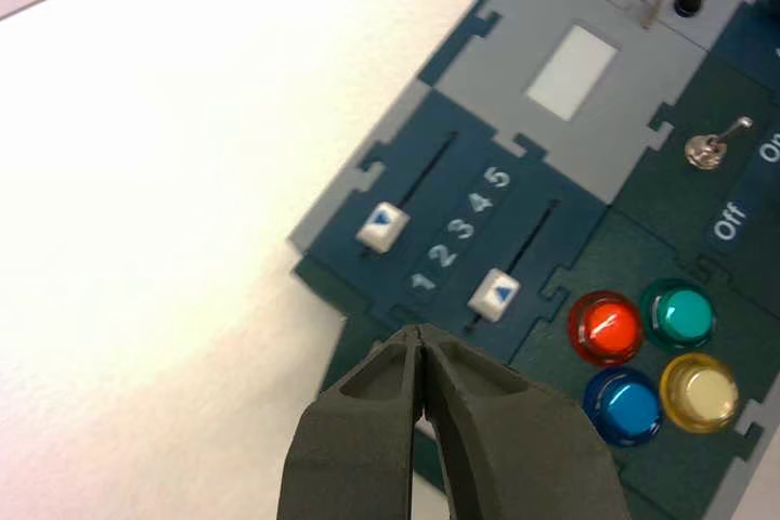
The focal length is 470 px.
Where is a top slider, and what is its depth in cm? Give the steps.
Position in the image: (381, 226)
Opposite edges: (369, 247), (396, 208)
Size in pixels = √((396 − 369)² + (247 − 208)²) = 47 px
Physical size ≈ 2.0 cm
Distance from the camera = focal length × physical size ÷ size in pixels = 470 × 2.0 ÷ 47 = 20.0 cm
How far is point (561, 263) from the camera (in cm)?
20.8
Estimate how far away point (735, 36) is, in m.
0.233
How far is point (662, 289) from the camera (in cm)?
20.3
